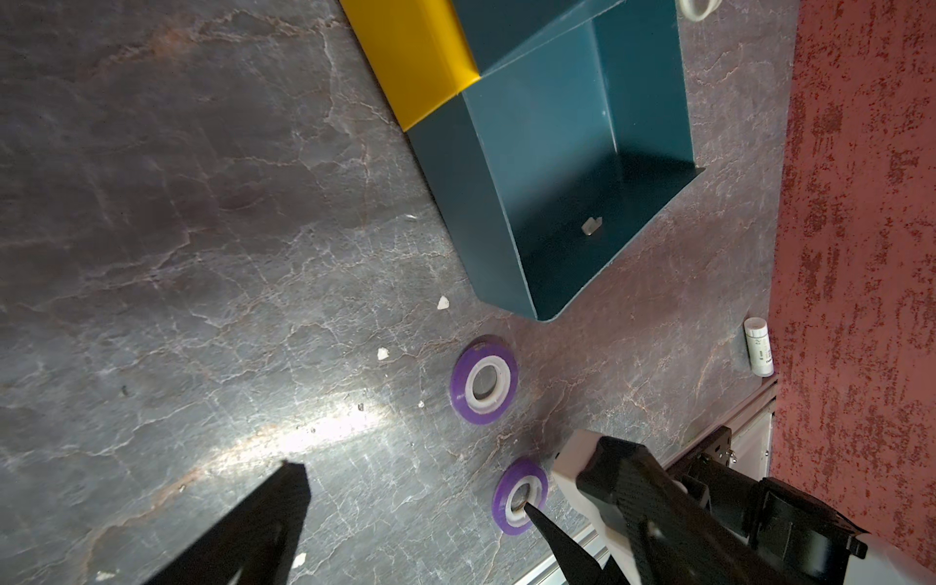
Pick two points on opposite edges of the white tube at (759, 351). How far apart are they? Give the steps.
True size ≈ 9.7 cm
Endpoints: (754, 317), (763, 377)
Size in pixels = √((763 - 754)² + (377 - 317)²) = 61 px
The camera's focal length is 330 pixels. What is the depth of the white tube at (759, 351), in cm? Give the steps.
Depth = focal length × true size / size in pixels = 330 × 9.7 / 61 = 52.5 cm
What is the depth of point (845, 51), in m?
0.48
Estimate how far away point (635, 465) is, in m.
0.09
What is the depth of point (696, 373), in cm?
42.5
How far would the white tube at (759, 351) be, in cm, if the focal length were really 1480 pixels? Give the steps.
Depth = focal length × true size / size in pixels = 1480 × 9.7 / 61 = 235.3 cm
